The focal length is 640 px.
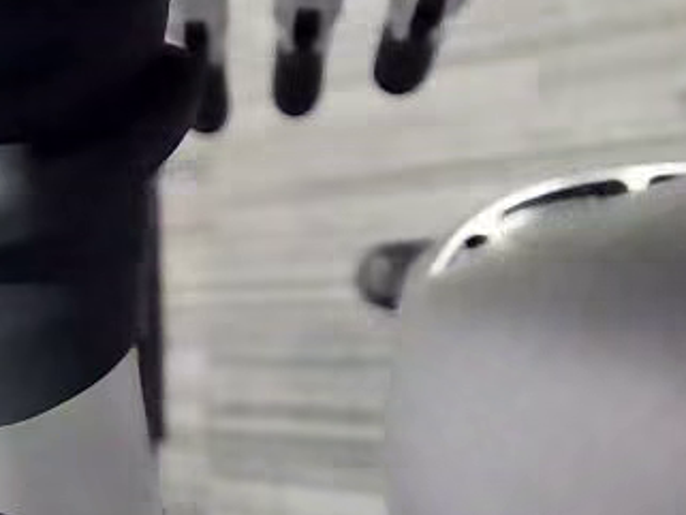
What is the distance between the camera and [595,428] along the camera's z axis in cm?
15.1

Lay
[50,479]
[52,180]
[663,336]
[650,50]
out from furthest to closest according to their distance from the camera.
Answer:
[650,50]
[663,336]
[50,479]
[52,180]

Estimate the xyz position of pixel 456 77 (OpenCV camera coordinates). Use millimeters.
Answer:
(106, -171, 619)

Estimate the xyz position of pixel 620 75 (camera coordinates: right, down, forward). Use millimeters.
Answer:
(234, -157, 577)

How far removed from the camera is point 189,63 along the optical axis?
0.222 ft

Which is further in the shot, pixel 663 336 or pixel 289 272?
pixel 289 272

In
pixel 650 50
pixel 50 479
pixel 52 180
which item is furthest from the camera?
pixel 650 50

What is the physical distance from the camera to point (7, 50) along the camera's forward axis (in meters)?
0.046

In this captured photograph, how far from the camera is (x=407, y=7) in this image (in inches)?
5.93

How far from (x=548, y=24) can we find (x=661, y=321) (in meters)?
0.509

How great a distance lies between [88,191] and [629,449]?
12.8cm

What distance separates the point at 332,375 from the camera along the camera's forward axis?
2.112 feet

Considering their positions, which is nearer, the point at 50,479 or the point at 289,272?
the point at 50,479

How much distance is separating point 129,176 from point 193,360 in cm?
65.8

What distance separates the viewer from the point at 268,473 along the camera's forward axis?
660 mm

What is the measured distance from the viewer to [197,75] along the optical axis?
2.77 inches

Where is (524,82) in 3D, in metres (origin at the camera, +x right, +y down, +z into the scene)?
(0.162, -0.160, 0.600)

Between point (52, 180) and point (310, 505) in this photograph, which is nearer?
point (52, 180)

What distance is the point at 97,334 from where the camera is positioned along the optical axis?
70mm

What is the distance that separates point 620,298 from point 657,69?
48.2 centimetres

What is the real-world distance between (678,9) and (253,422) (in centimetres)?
53.6

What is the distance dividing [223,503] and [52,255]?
670mm

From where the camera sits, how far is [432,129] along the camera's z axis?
62.4cm
